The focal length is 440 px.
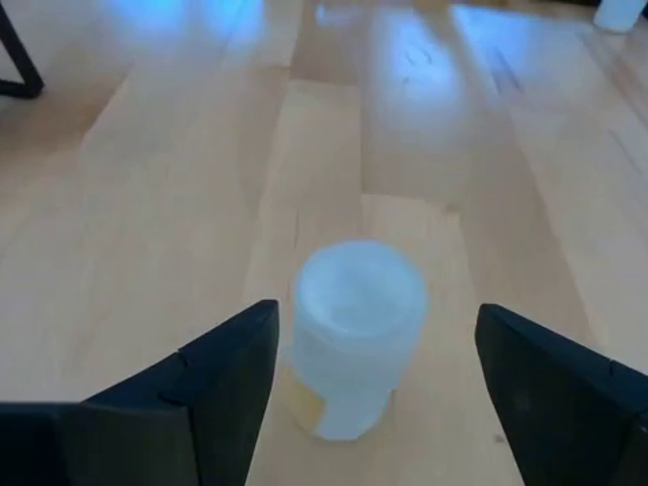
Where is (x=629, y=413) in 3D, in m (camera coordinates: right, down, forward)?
(0.040, 0.022, 0.055)

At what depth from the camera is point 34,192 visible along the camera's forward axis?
19.6cm

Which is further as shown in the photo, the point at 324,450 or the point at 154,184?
the point at 154,184

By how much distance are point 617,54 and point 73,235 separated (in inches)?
16.35

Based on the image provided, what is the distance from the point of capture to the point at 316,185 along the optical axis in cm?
21.4

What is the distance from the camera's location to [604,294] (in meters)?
0.184

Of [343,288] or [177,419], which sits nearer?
[177,419]

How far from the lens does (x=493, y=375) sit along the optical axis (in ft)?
0.304

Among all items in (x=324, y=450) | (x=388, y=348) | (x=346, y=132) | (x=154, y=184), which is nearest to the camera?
(x=388, y=348)

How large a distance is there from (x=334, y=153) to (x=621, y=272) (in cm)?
14.9

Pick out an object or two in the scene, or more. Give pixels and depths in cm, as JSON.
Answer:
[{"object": "white bottle", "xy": [357, 331], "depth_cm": 9.5}]

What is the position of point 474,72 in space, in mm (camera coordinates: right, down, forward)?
(107, -121, 306)

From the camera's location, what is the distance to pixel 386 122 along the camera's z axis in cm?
25.5

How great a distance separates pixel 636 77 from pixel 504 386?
0.352 meters

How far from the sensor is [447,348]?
0.161 meters

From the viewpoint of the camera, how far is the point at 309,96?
26.6cm

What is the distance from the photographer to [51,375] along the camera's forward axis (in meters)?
0.144

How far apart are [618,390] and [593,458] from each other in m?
0.011
